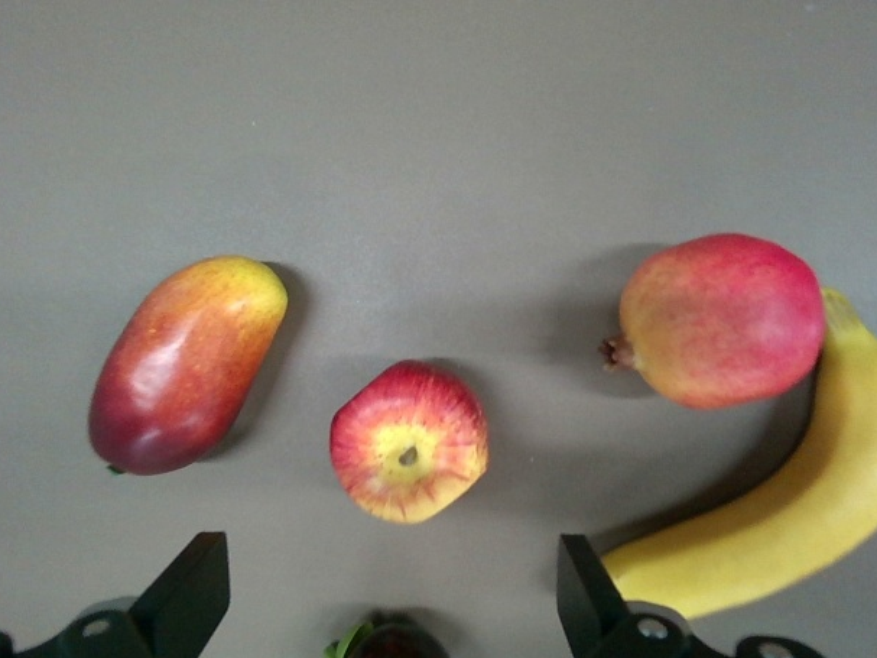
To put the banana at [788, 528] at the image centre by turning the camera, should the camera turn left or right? right
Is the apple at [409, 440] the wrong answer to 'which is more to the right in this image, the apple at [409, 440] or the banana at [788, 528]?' yes
